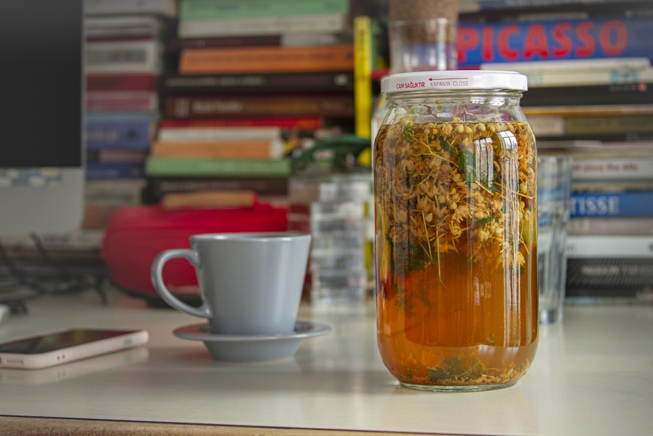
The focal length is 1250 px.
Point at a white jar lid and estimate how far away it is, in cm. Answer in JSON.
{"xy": [454, 80], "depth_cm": 71.5}
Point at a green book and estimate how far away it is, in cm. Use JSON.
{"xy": [217, 167], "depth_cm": 129.0}
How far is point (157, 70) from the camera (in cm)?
132.5
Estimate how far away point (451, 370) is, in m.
0.718
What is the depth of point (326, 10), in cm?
127.3
